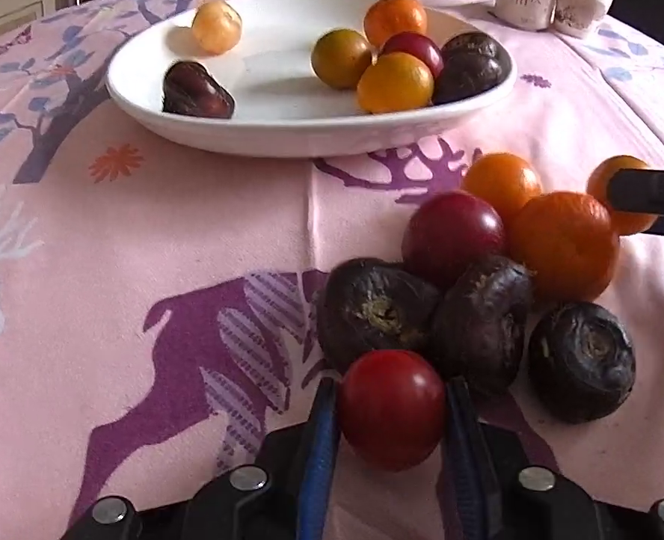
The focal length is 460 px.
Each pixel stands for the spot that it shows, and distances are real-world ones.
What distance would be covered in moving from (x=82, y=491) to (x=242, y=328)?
8.0cm

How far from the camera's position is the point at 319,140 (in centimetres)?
18.8

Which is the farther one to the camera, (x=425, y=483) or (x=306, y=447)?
(x=425, y=483)

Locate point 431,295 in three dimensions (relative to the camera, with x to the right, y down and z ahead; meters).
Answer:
(0.031, 0.008, 0.144)

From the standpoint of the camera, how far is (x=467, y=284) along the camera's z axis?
0.13 metres

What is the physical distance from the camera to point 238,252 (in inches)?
7.27

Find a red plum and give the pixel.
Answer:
(391, 408)

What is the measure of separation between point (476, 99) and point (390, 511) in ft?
0.59

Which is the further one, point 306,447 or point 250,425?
point 250,425

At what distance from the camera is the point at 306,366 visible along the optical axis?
5.94 inches

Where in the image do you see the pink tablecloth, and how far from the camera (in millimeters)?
[23, 251], 184 millimeters

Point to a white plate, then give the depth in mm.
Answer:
(277, 128), 179 mm

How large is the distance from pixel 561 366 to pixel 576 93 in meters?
0.27

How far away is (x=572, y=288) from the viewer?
15.4 centimetres

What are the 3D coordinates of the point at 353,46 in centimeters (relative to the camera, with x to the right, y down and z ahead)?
(0.9, -12.9, 24.5)

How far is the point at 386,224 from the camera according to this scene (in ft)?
0.64

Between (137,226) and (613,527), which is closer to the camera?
(613,527)

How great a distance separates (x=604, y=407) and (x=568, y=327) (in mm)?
29

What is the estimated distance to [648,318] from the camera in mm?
161

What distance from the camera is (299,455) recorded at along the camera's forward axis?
0.281ft
